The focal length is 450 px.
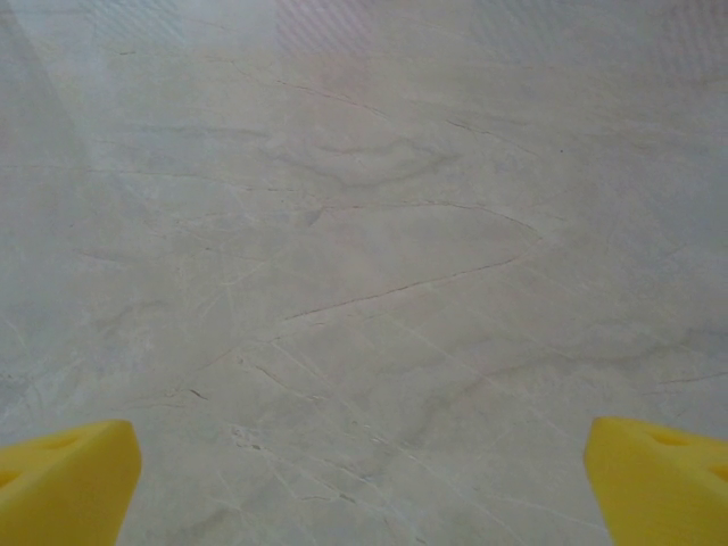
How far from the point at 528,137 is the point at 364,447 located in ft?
0.617

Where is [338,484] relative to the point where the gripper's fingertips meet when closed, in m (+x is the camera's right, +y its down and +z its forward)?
(-0.007, 0.029, 0.043)

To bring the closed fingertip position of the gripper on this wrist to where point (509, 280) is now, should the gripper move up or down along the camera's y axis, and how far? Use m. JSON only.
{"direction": "up", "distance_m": 0.033}

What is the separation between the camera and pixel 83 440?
79 millimetres

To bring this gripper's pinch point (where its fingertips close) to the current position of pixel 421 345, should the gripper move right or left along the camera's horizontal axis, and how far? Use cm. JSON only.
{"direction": "right", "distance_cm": 2.3}

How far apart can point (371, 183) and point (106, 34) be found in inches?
8.44

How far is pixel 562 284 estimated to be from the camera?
185 millimetres

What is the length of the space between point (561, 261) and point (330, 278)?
0.100 m

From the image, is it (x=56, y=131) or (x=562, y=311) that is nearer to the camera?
(x=562, y=311)

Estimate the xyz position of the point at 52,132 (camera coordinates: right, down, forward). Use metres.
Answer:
(-0.156, -0.072, 0.226)

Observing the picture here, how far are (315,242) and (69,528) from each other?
134 mm

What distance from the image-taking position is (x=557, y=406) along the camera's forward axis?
0.504 feet

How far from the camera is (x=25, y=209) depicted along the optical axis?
0.194 metres

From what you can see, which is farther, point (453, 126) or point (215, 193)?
point (453, 126)

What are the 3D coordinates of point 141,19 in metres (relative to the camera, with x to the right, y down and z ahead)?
(-0.146, -0.172, 0.299)

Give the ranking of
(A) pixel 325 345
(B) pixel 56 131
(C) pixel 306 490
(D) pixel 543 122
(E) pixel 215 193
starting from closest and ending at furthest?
(C) pixel 306 490, (A) pixel 325 345, (E) pixel 215 193, (B) pixel 56 131, (D) pixel 543 122

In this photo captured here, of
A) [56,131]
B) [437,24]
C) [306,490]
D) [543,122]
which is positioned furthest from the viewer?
[437,24]

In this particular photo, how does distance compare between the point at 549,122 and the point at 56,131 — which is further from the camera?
the point at 549,122

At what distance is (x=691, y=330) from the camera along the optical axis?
6.89 inches

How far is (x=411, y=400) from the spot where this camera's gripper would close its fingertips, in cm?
6.3

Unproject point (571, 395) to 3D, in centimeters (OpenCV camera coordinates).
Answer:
(7.5, 4.3, 15.6)

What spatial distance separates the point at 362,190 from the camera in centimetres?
21.1

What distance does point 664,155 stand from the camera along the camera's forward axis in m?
0.240

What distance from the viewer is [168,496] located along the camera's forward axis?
0.429 feet

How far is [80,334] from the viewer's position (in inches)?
6.30

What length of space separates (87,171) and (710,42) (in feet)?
1.362

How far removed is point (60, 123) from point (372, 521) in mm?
241
